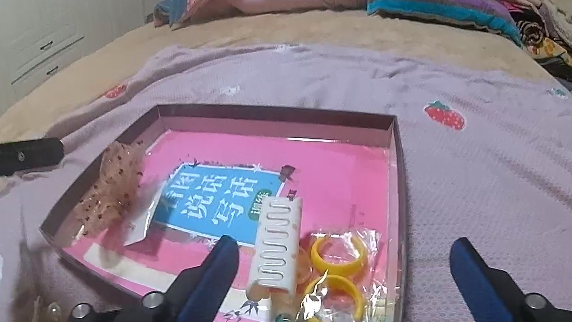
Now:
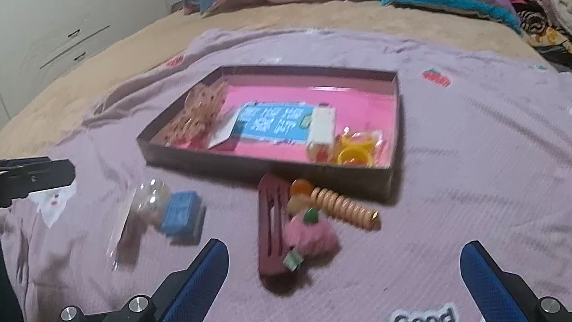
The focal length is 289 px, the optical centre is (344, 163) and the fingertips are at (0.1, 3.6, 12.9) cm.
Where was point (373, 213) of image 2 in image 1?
out of view
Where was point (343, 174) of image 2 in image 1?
out of view
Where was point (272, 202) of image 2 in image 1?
out of view
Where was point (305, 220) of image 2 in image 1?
out of view
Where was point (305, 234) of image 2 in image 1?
out of view
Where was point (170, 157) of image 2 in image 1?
[76, 264]
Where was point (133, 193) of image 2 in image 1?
[39, 313]
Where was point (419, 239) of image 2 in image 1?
out of view
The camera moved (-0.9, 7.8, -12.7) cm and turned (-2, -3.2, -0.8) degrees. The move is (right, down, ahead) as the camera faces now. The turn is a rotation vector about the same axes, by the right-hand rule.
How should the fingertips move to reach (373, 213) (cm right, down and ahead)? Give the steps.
In image 1: out of view, so can't triangulate
Estimated depth ≈ 23.8 cm
Right of the camera = (x - centre x) * depth / focal length = (373 - 344) * 23.8 / 289 = 2.4 cm
Down from the camera = (y - centre y) * depth / focal length = (213 - 163) * 23.8 / 289 = 4.1 cm
From the fingertips = (right, down, depth) - fingertips = (2.4, 4.1, 23.8) - (0.1, 3.6, 12.9) = (2.3, 0.5, 10.9) cm
Between the fingers? no
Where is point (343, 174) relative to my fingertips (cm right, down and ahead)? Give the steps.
In image 1: out of view, so can't triangulate
Estimated depth ≈ 25.3 cm
Right of the camera = (x - centre x) * depth / focal length = (343 - 344) * 25.3 / 289 = -0.1 cm
Down from the camera = (y - centre y) * depth / focal length = (174 - 163) * 25.3 / 289 = 1.0 cm
From the fingertips = (right, down, depth) - fingertips = (-0.1, 1.0, 25.3) - (0.1, 3.6, 12.9) = (-0.2, -2.6, 12.4) cm
Between the fingers? no
